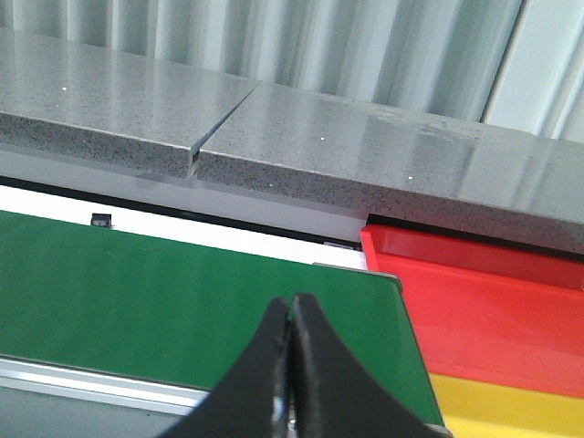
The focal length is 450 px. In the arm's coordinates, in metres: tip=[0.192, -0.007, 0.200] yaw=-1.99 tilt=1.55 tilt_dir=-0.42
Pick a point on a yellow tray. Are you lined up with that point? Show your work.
Yellow tray: pixel (479, 410)
Where the gripper would land if lowered straight down: below the image
Offset right in the image ≈ 0.164 m
Offset up in the image ≈ 0.170 m
Image right, in the arm's axes = (cos(yaw), sin(yaw)) = (cos(-1.99), sin(-1.99)) = (-0.407, -0.913)
Image up, in the arm's axes = (-sin(yaw), cos(yaw)) = (0.913, -0.407)
Move = offset right × image right + offset up × image up = 0.164 × (-0.407, -0.913) + 0.170 × (0.913, -0.407) = (0.088, -0.219) m
New position = tip + move = (0.192, -0.007) + (0.088, -0.219) = (0.280, -0.226) m
Distance to move = √(0.088² + (-0.219)²) = 0.236 m
Lined up (within 0.02 m)? 0.236 ≥ 0.02, so no
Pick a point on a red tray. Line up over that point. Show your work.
Red tray: pixel (497, 312)
Where the gripper would land if lowered straight down: below the image
Offset right in the image ≈ 0.245 m
Offset up in the image ≈ 0.322 m
Image right, in the arm's axes = (cos(yaw), sin(yaw)) = (cos(-1.99), sin(-1.99)) = (-0.407, -0.913)
Image up, in the arm's axes = (-sin(yaw), cos(yaw)) = (0.913, -0.407)
Move = offset right × image right + offset up × image up = 0.245 × (-0.407, -0.913) + 0.322 × (0.913, -0.407) = (0.194, -0.355) m
New position = tip + move = (0.192, -0.007) + (0.194, -0.355) = (0.386, -0.362) m
Distance to move = √(0.194² + (-0.355)²) = 0.405 m
Lined up to begin with (within 0.02 m)? 0.405 ≥ 0.02, so no
